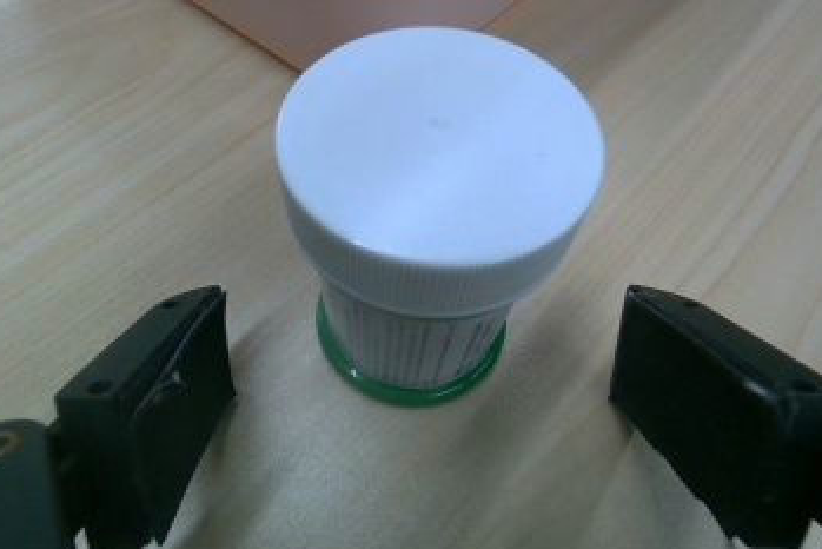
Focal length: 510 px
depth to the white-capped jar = 0.057 meters
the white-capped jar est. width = 0.038 meters
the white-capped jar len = 0.065 meters
